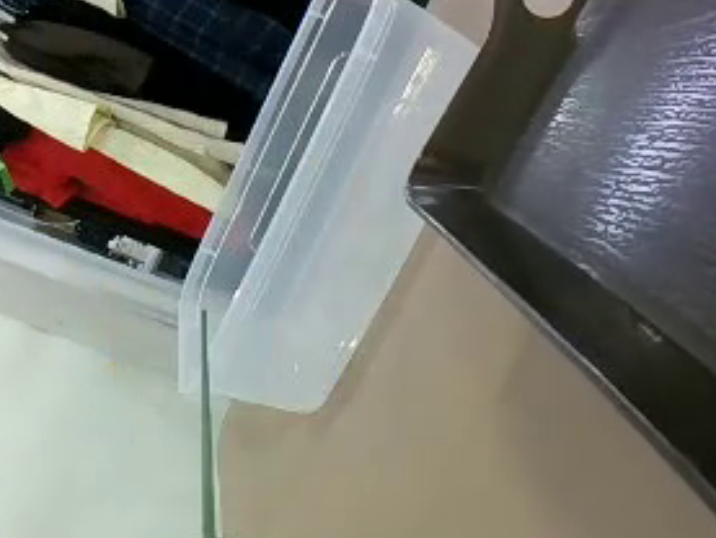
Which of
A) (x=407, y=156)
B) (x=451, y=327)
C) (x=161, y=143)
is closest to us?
(x=451, y=327)

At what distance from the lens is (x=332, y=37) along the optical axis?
2.395ft

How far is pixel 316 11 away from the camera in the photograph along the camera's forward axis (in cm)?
72.9

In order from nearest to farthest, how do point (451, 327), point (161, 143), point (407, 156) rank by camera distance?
point (451, 327) → point (407, 156) → point (161, 143)

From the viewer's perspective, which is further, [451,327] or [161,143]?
[161,143]

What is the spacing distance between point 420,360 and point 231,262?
0.884ft

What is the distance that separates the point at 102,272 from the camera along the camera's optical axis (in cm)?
221.1

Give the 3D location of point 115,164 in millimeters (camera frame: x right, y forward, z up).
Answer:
(-513, 1941, 228)

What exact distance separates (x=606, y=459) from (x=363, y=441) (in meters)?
0.26

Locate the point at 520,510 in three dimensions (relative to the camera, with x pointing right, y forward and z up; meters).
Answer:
(0.076, 0.413, -0.108)

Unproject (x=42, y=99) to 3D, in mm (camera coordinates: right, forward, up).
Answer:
(-602, 1722, 337)

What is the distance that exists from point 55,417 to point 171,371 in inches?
10.71

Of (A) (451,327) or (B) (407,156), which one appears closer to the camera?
(A) (451,327)

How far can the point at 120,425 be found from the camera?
76.41 inches

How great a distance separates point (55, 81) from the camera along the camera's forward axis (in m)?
1.72

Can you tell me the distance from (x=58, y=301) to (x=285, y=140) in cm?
137.0

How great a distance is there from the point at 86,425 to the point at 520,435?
1.64 meters

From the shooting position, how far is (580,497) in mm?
378

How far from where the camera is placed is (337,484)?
615 millimetres

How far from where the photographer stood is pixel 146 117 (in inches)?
70.84

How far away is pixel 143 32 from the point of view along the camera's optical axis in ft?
5.72

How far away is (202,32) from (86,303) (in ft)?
2.32
